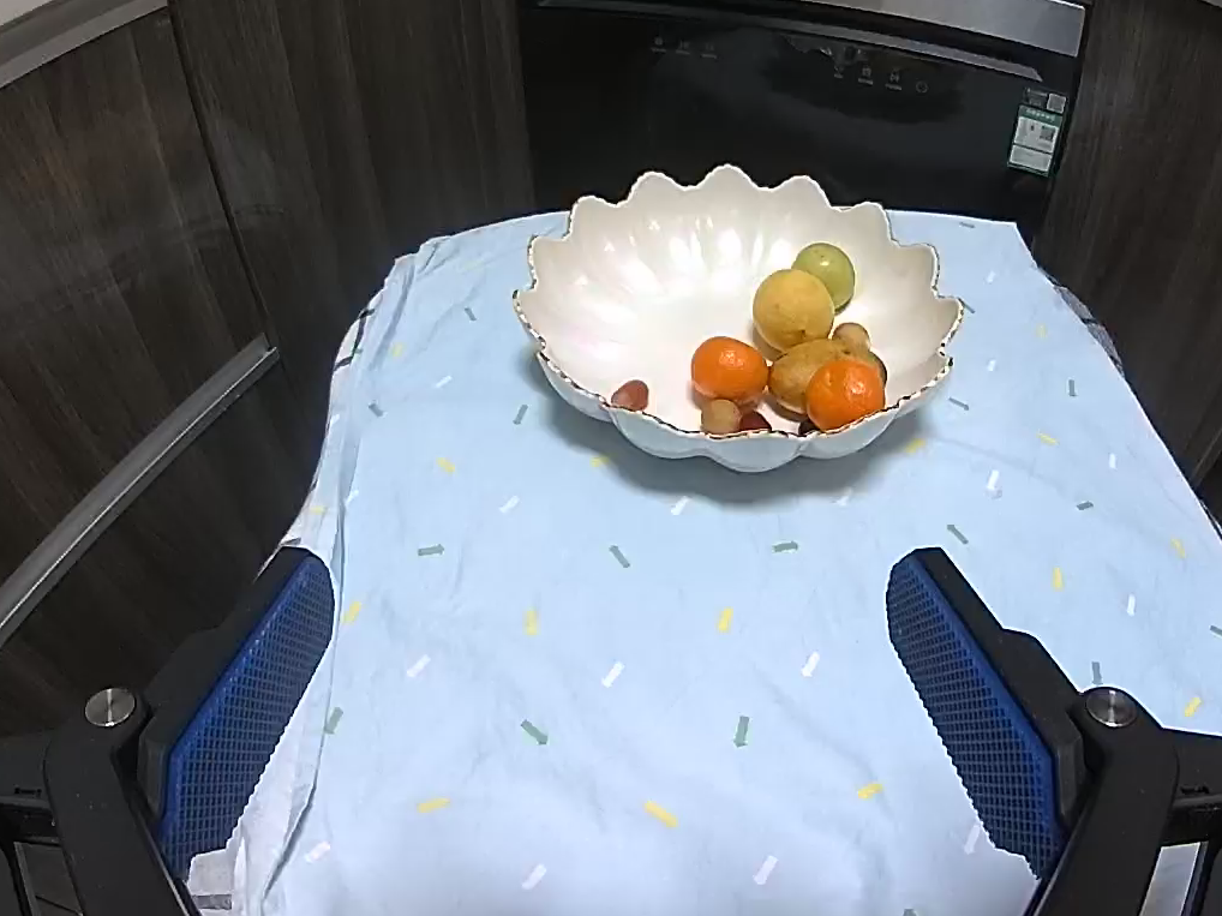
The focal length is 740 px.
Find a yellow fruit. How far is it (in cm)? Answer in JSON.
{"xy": [795, 312], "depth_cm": 45.4}
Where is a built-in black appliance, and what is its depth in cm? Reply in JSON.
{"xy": [902, 85], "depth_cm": 62.8}
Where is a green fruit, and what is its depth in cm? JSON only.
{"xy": [828, 264], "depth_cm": 49.8}
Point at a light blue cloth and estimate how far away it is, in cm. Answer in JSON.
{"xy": [607, 795], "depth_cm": 27.6}
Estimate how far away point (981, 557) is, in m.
0.360
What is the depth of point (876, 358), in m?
0.444
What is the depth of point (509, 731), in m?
0.301
